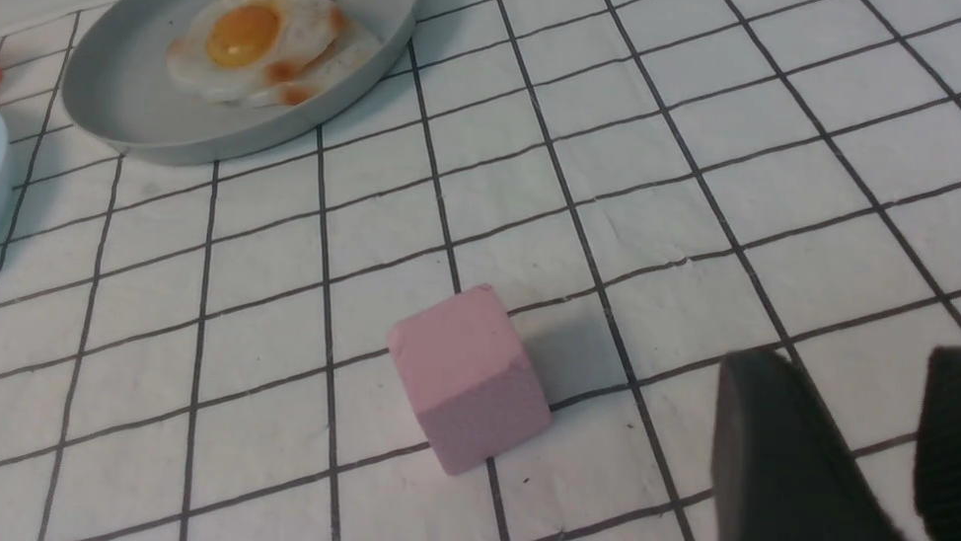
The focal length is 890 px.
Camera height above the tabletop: 24 cm
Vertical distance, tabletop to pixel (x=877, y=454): 0 cm
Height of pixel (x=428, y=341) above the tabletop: 4 cm
